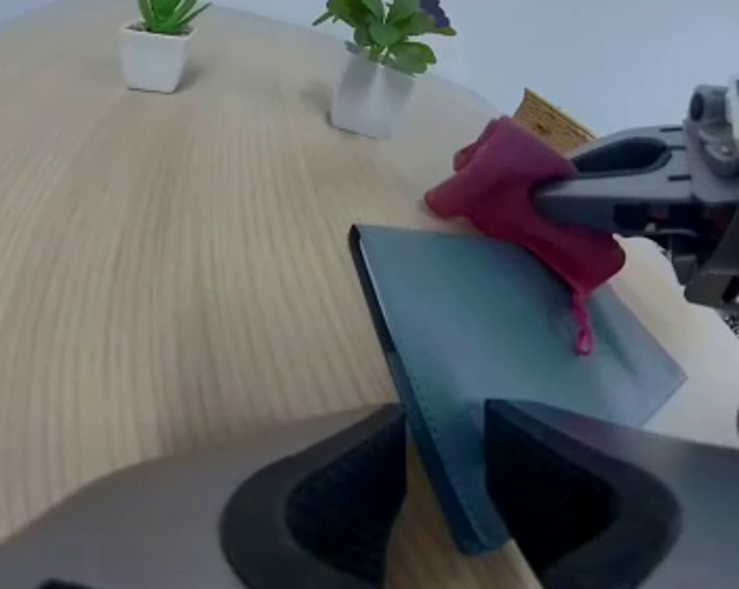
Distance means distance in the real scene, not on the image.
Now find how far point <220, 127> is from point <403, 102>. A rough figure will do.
about 15 centimeters
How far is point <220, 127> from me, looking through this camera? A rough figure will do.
about 21 centimeters
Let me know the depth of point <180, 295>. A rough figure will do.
about 12 centimeters
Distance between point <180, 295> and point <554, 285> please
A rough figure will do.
about 22 centimeters
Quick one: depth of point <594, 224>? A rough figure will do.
about 16 centimeters
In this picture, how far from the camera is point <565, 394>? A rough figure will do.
about 14 centimeters
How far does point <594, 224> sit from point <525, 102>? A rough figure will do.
about 47 centimeters
